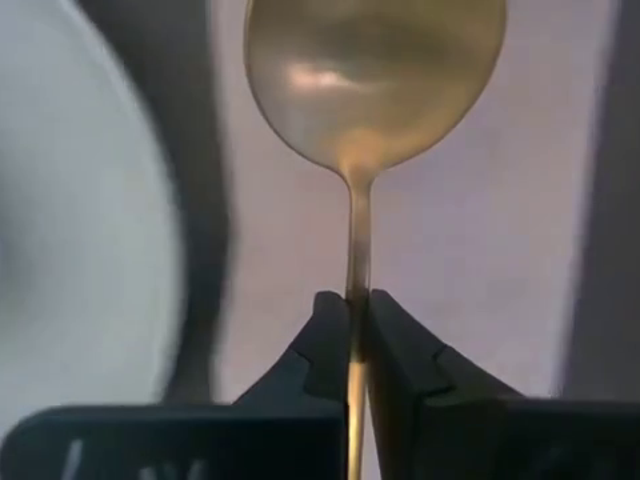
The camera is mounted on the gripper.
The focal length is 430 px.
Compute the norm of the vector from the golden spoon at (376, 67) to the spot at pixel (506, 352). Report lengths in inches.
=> ~4.4 inches.
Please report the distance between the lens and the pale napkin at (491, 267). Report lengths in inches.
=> ~5.7 inches.
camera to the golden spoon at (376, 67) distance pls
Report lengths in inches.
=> ~3.4 inches.
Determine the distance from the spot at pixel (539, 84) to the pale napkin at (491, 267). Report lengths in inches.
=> ~2.3 inches.
